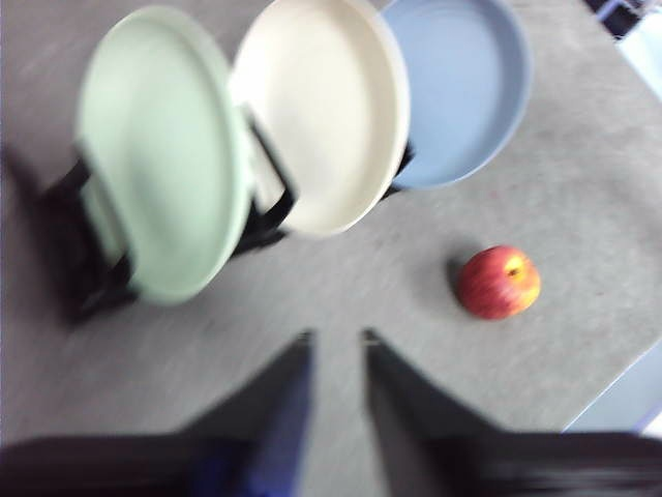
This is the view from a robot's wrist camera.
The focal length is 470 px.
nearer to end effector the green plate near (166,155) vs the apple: The green plate.
